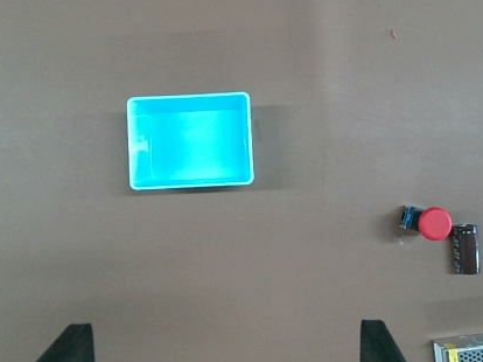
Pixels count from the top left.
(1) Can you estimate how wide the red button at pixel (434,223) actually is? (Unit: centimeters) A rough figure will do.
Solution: I'd put it at 4 cm.
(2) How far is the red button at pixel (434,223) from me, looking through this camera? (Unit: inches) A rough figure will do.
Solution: It's roughly 20 in from the lens.
